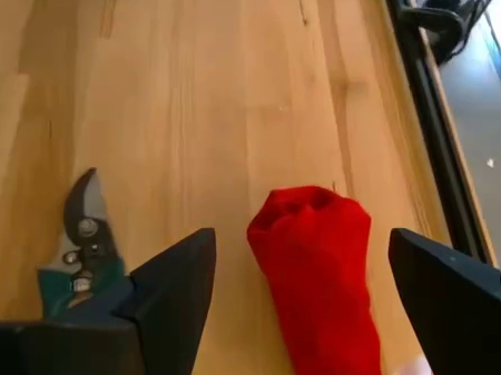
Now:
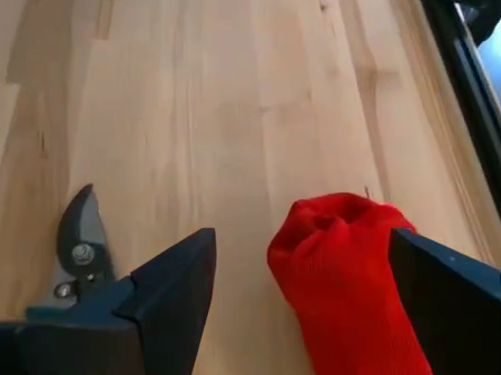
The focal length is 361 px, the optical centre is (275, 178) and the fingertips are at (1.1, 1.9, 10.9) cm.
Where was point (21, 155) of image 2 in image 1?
[31, 138]
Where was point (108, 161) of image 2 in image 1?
[109, 149]
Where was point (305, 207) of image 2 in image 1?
[280, 196]
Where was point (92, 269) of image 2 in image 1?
[96, 241]
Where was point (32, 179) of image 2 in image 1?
[41, 160]
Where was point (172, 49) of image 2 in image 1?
[168, 50]
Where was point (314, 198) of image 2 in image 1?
[288, 189]
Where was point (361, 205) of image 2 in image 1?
[328, 196]
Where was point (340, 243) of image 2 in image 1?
[307, 224]
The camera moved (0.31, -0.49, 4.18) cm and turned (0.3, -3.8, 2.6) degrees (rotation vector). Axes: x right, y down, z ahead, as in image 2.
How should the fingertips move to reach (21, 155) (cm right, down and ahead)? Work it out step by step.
In image 1: (31, 138)
Lens distortion: small
With the camera's turn undone = (31, 138) rotated by (-0.3, 3.8, -2.6) degrees = (63, 152)
Shift in x = 63 - 21 = 42 px
Pixels from centre = 63 - 275 = -212 px
Depth = (focal length * move right - pixels from centre * move ahead) / shift = (361 * 0.31 - (-212) * 4.18) / 42 = (111.91 - (-886.16)) / 42 = 998.07 / 42 = 23.8 cm
Right of the camera: about -17.0 cm
Down from the camera: about -1.5 cm
From the fingertips = (right, down, depth) - fingertips = (-17.0, -1.5, 23.8) - (1.1, 1.9, 10.9) = (-18.1, -3.4, 12.9) cm
Between the fingers? no
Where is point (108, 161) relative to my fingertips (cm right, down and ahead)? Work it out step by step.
In image 1: (109, 149)
Lens distortion: small
With the camera's turn undone = (109, 149) rotated by (-0.3, 3.8, -2.6) degrees = (136, 158)
Shift in x = 136 - 108 = 28 px
Pixels from centre = 136 - 275 = -139 px
Depth = (focal length * move right - pixels from centre * move ahead) / shift = (361 * 0.31 - (-139) * 4.18) / 28 = (111.91 - (-581.02)) / 28 = 692.93 / 28 = 24.7 cm
Right of the camera = (x - centre x) * depth / focal length = (108 - 275) * 24.7 / 361 = -11.4 cm
Down from the camera = (y - centre y) * depth / focal length = (161 - 178) * 24.7 / 361 = -1.2 cm
From the fingertips = (right, down, depth) - fingertips = (-11.4, -1.2, 24.7) - (1.1, 1.9, 10.9) = (-12.5, -3.1, 13.8) cm
Between the fingers? no
